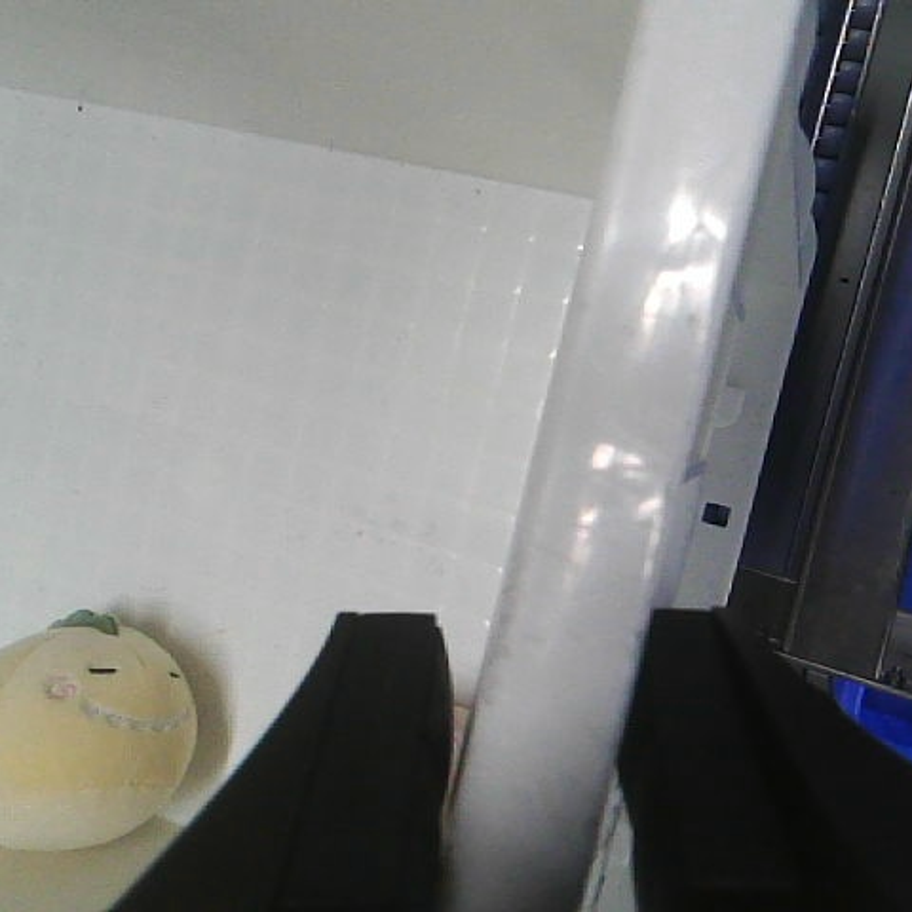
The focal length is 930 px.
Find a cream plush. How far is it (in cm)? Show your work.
Location: (61, 740)
Edge pixels: (10, 646), (107, 841)
Size in the image = sqrt((107 - 10)^2 + (841 - 646)^2) = 218 px
Physical size ≈ 7.1 cm
Depth = focal length * physical size / size in the image = 930 * 7.1 / 218 = 30.3 cm
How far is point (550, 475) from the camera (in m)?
0.10
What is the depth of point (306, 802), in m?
0.08
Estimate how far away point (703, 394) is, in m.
0.10
